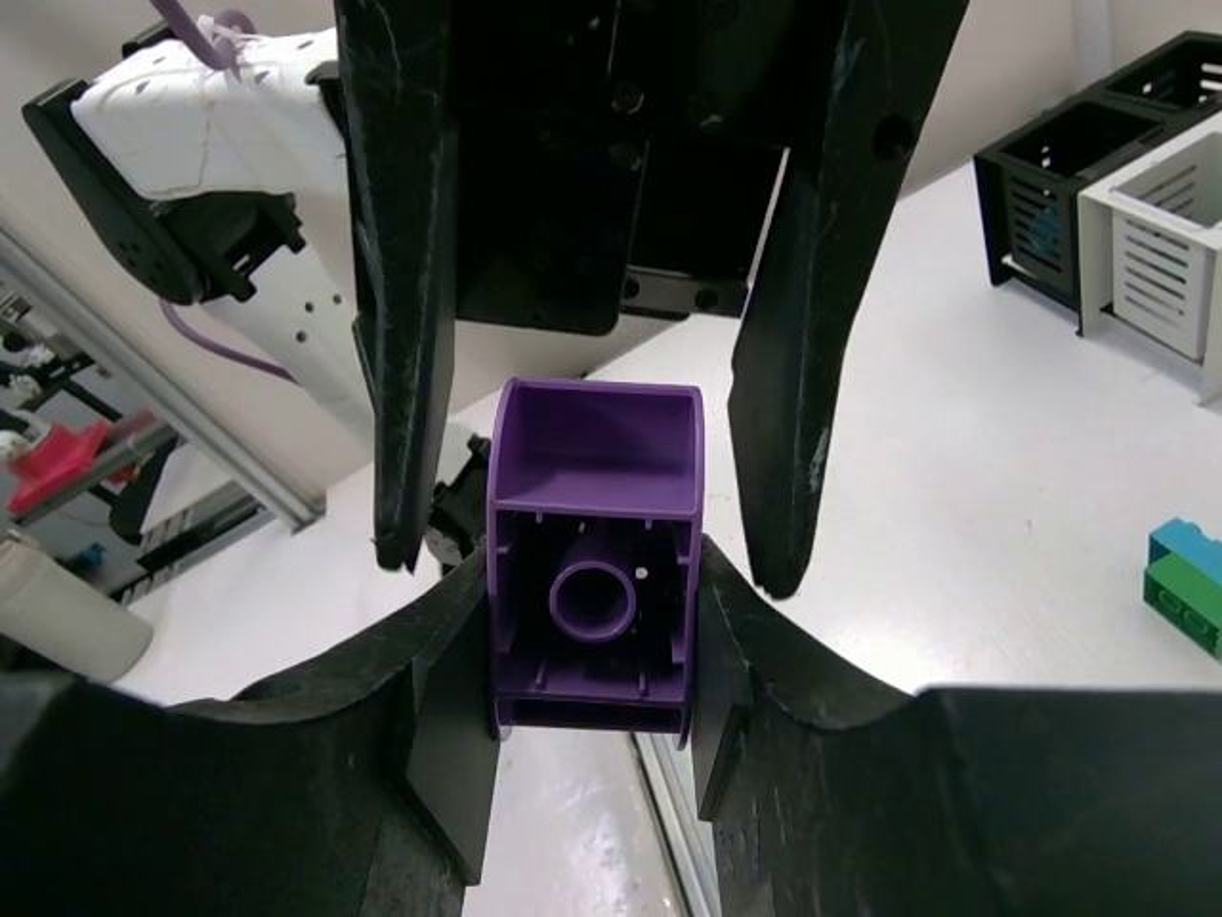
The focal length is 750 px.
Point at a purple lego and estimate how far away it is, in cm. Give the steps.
Pixel: (596, 476)
Endpoints: (583, 727), (601, 382)
Apparent size = √((601 − 583)² + (727 − 382)²) = 345 px
Real size ≈ 5.8 cm
Depth = focal length × real size ÷ apparent size = 750 × 5.8 ÷ 345 = 12.6 cm
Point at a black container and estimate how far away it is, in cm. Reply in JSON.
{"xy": [1033, 172], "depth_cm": 53.7}
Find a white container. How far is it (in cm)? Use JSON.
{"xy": [52, 612], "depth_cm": 77.0}
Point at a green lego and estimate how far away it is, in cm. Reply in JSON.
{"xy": [1180, 593], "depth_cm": 39.7}
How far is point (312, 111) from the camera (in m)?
0.282
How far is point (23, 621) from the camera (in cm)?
75.5
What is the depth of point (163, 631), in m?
0.861
